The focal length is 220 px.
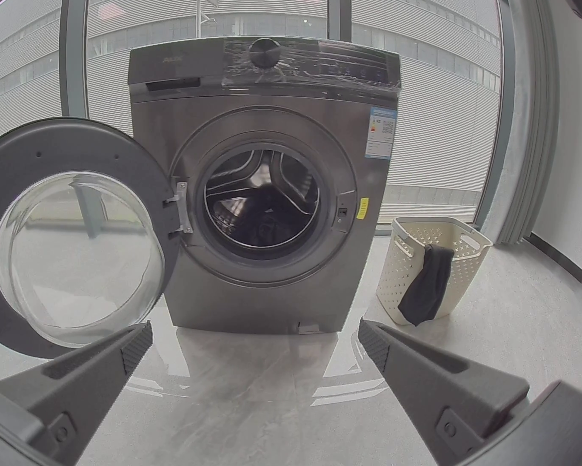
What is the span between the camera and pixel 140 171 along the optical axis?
0.332 meters

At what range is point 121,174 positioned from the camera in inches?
11.85

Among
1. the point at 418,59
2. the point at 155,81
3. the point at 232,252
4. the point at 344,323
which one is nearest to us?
the point at 155,81

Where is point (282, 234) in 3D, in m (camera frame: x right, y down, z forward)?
(-0.024, 0.004, 0.647)

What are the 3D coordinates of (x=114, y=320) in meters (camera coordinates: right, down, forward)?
(-0.330, 0.180, 0.327)

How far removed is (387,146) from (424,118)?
1140 mm

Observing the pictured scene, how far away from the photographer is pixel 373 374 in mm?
635

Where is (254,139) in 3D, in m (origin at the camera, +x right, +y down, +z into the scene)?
(-0.072, -0.193, 0.427)

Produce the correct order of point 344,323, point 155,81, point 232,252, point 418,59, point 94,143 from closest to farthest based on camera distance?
point 94,143 → point 155,81 → point 232,252 → point 344,323 → point 418,59

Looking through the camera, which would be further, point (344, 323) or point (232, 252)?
point (344, 323)

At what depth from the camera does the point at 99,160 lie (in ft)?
0.844

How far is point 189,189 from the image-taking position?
0.462m

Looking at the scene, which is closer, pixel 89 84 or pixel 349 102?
pixel 349 102

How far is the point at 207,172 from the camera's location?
0.445m

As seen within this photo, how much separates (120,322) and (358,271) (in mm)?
594

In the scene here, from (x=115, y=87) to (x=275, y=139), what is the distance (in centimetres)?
118.0

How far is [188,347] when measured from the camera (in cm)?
63.5

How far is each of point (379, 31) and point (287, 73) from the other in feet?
3.755

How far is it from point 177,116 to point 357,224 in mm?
485

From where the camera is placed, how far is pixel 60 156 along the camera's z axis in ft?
0.647

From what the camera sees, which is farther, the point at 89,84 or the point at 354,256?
the point at 89,84

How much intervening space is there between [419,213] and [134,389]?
6.131 ft

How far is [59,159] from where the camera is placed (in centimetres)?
19.9
